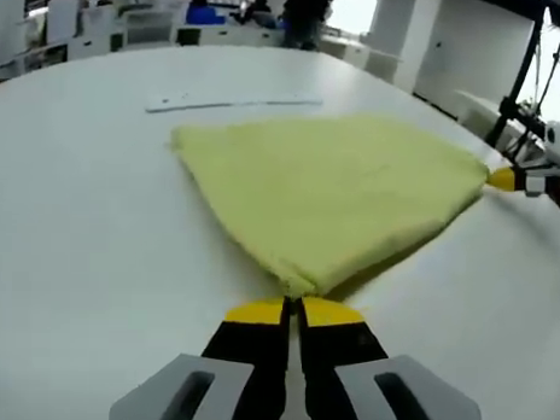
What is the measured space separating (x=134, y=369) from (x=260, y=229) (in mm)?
118

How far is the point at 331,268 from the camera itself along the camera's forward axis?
0.149 m

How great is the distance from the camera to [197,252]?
0.160 m

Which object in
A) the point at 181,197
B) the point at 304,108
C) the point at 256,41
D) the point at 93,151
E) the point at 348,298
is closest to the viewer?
the point at 348,298

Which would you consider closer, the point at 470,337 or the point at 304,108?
the point at 470,337

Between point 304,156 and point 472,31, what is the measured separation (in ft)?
16.052

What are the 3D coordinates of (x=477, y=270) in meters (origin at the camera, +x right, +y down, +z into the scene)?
(0.179, 0.060, 0.180)

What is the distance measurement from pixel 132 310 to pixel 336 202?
167 millimetres

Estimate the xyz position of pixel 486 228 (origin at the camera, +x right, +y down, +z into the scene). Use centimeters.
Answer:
(23.8, 2.7, 22.6)

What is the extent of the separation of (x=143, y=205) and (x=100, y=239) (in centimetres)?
4.4

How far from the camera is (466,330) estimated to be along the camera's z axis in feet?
0.450

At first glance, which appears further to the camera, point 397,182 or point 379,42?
point 379,42

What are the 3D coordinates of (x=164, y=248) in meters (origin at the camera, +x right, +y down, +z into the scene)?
(-0.076, 0.026, 0.156)

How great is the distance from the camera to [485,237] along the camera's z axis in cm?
21.4

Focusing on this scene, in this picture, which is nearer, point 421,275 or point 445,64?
point 421,275

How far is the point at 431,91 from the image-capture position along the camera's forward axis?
12.178ft

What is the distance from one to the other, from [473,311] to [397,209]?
114mm

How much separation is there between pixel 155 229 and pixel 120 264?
0.037 metres

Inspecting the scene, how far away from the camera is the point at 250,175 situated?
0.698 feet

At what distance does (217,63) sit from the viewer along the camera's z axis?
52.9 cm

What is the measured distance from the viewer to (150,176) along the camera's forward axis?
0.665ft

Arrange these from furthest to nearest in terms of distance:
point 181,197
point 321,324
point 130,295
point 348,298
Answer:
point 181,197 > point 348,298 > point 130,295 > point 321,324

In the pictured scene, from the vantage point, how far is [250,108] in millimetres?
344
